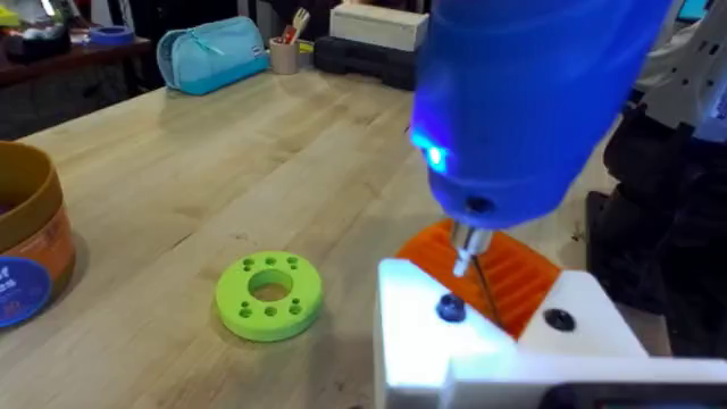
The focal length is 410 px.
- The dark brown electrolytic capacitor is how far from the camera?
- The camera can't see the dark brown electrolytic capacitor from here.
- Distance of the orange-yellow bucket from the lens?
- 30.2 cm.
